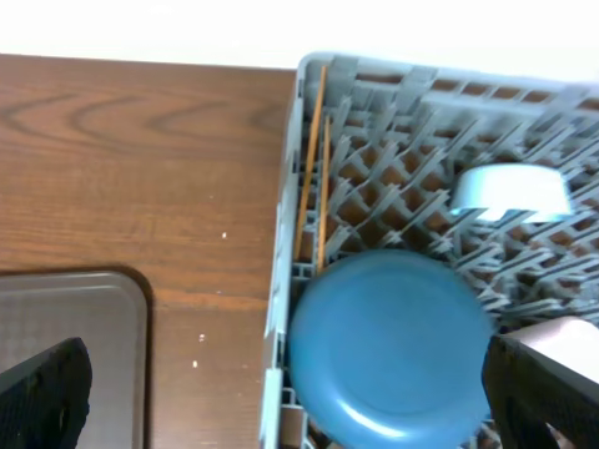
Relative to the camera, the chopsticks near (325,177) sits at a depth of 50 centimeters.
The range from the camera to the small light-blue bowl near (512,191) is 40 centimeters.
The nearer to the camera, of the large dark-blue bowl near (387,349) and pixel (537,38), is the large dark-blue bowl near (387,349).
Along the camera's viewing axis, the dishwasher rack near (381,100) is 53 centimeters out.
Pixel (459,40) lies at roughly 54 centimeters from the camera.
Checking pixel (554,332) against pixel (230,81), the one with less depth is pixel (554,332).
